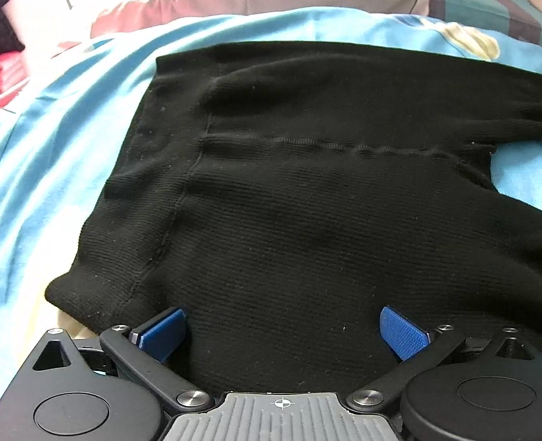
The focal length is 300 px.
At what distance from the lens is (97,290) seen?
5.93 inches

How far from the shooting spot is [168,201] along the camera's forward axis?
0.178 metres

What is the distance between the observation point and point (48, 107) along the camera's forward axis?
27.6cm

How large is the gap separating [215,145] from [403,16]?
1.115 ft

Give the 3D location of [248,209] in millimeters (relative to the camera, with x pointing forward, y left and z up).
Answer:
(170, 13, 6)

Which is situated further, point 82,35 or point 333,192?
point 82,35

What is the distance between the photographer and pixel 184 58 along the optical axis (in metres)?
0.259

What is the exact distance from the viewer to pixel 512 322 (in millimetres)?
119

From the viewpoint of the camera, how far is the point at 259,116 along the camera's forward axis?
0.220 m

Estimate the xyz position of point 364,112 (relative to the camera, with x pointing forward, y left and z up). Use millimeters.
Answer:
(214, -73, 85)

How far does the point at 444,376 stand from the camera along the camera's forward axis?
60mm

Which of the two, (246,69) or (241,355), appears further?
(246,69)

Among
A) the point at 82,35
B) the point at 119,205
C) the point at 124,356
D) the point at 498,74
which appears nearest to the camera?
the point at 124,356

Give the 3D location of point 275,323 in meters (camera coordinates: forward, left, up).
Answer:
(0.135, -0.002, -0.049)

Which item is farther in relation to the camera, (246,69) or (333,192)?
(246,69)

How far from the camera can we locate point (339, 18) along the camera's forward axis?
308 millimetres

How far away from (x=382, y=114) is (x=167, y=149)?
167mm

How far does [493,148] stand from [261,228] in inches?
7.84

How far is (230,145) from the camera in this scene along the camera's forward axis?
0.659 feet

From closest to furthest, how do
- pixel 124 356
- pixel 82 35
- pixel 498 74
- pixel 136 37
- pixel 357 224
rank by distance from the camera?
1. pixel 124 356
2. pixel 357 224
3. pixel 498 74
4. pixel 136 37
5. pixel 82 35

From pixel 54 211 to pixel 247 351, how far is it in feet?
0.645

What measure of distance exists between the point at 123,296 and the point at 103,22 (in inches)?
34.50

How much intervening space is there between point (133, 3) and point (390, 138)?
82.0cm
